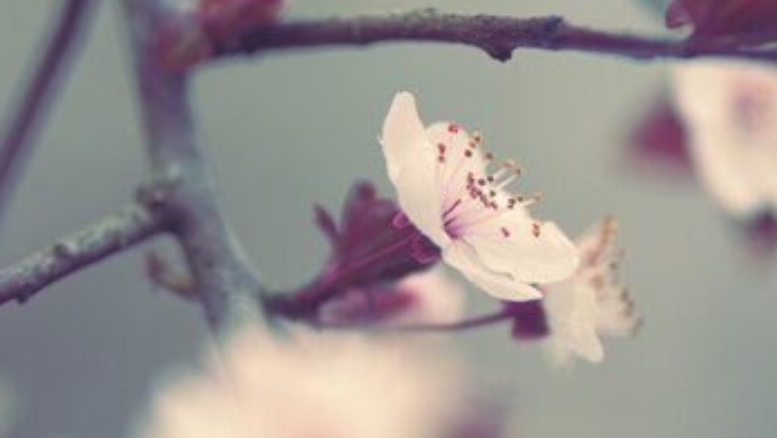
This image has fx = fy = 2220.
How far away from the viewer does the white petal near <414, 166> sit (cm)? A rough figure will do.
Somewhere near 16 cm.
